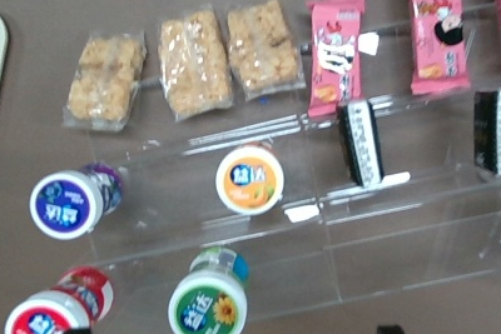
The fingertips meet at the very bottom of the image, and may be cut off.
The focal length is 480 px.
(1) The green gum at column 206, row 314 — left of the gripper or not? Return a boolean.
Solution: true
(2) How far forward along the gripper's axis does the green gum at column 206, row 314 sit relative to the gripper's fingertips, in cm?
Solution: 17.3cm
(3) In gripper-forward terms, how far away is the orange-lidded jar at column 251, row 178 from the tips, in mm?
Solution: 236mm
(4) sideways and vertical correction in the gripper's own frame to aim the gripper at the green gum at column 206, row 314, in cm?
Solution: 3.6cm left, then 7.3cm down
